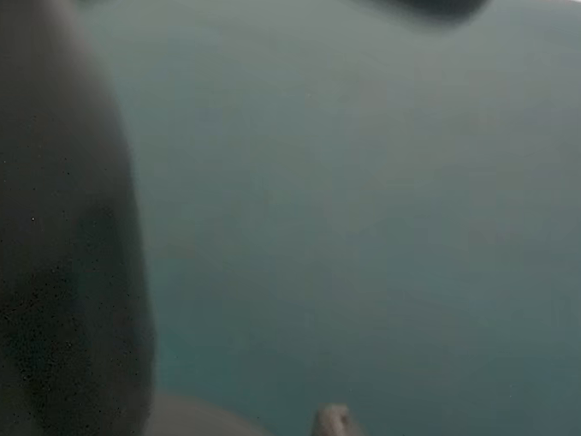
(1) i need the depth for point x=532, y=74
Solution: ~377 mm
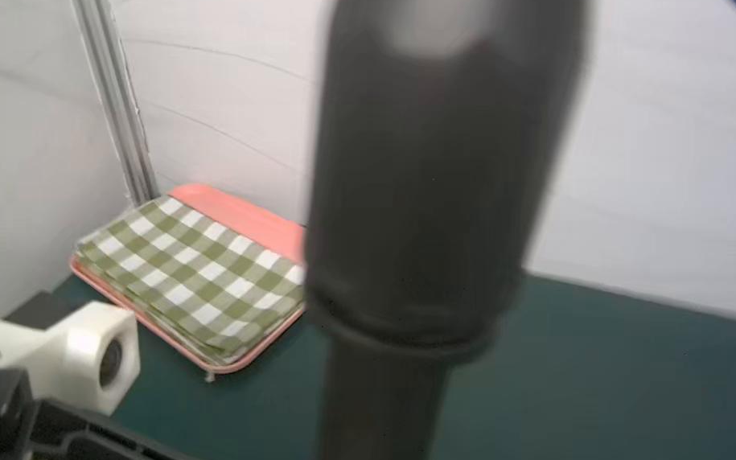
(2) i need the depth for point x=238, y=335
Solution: ~528 mm
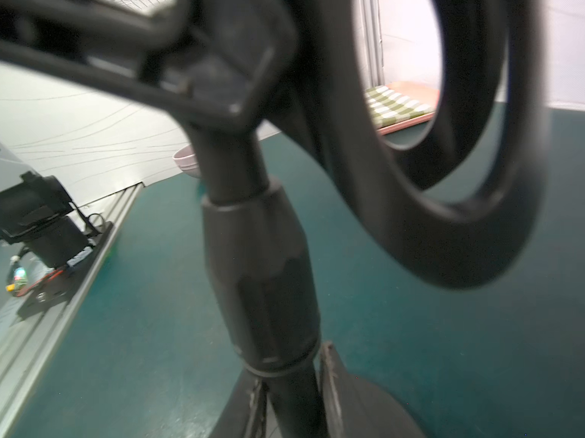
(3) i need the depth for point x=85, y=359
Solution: ~252 mm
